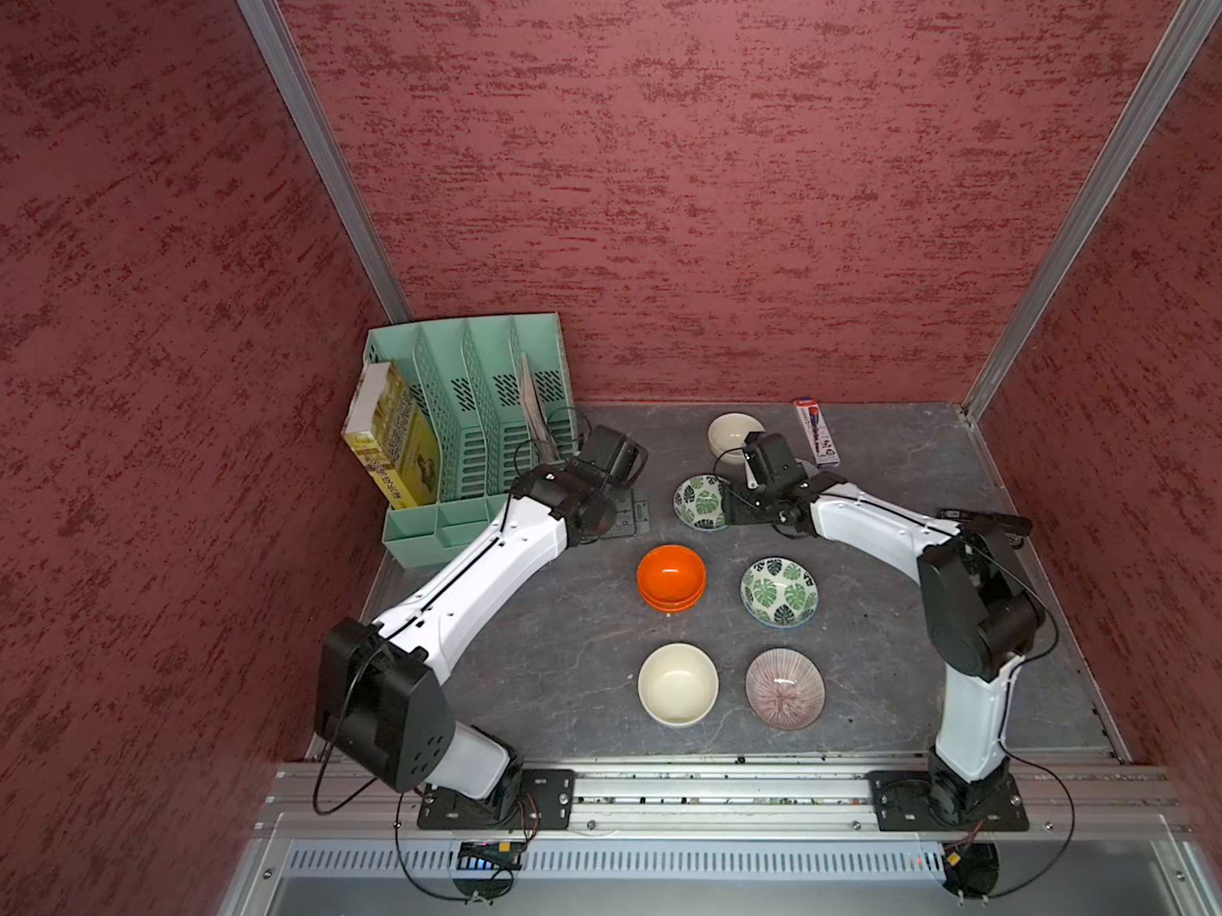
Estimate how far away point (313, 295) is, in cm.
84.5
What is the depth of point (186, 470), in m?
0.627
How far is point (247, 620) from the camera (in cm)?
71.6
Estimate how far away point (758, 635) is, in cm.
90.7
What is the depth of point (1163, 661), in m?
0.779
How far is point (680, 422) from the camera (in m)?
1.205
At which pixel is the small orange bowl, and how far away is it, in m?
(670, 577), 0.924 m
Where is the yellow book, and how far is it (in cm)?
(386, 426), 86.9 cm
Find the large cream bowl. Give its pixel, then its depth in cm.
(678, 684), 83.9 cm
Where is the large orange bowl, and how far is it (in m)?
(665, 589), 0.908 m
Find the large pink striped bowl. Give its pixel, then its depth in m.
(785, 686), 0.839 m
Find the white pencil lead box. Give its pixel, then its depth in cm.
(810, 414), 120.6 cm
